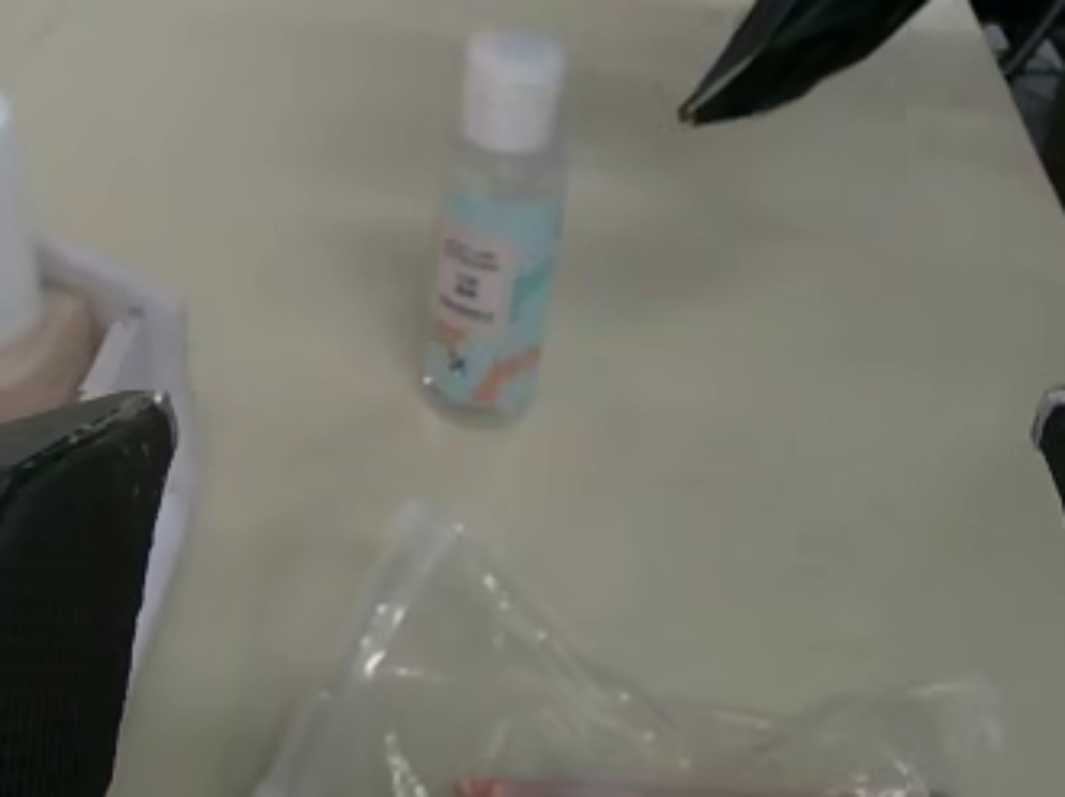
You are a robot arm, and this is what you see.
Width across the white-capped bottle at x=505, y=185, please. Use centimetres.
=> That'd be about 2.8 cm.
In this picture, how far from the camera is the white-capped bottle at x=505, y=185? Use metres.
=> Depth: 0.299 m.
